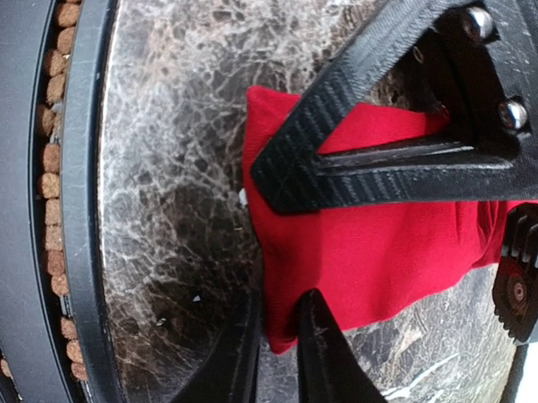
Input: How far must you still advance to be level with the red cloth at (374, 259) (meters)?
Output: 0.022 m
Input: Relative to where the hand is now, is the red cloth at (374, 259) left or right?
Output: Right
